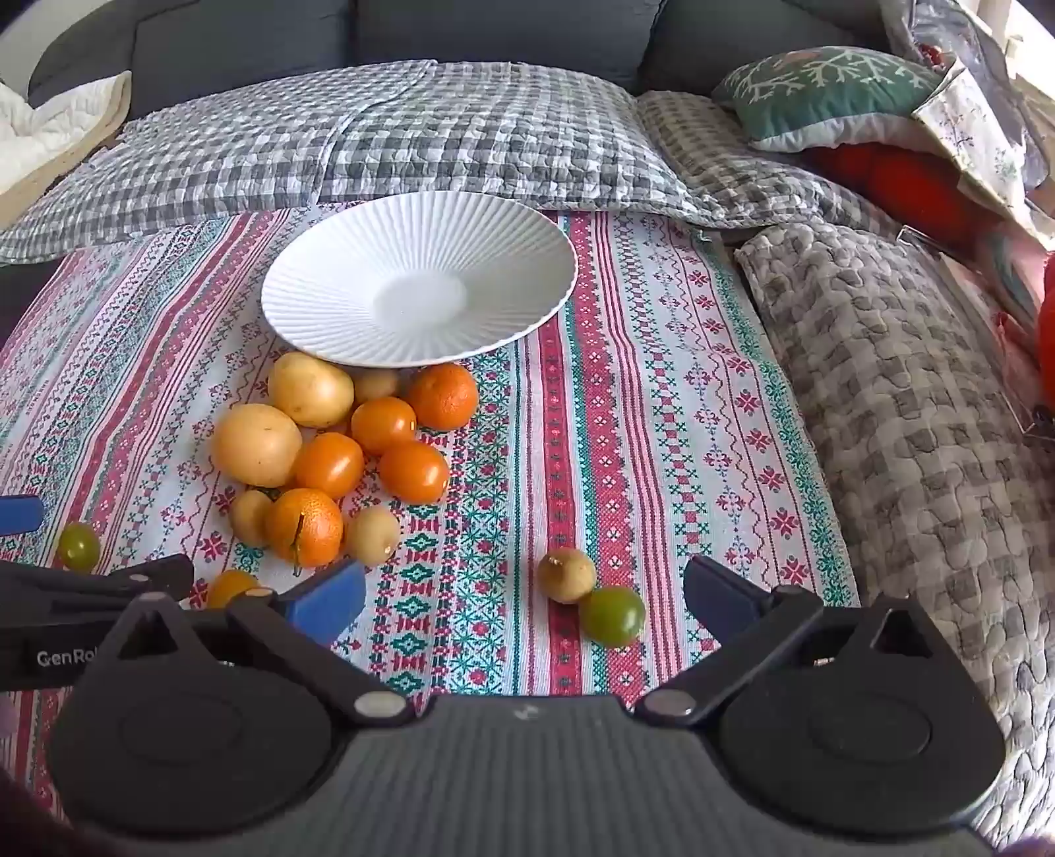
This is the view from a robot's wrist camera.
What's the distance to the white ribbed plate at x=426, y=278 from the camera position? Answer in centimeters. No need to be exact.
35
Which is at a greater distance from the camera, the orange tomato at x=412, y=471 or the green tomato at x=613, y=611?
orange tomato
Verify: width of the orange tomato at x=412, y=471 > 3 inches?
No
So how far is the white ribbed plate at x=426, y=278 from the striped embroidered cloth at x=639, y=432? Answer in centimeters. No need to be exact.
20
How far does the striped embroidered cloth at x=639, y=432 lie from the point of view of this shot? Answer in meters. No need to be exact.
0.28
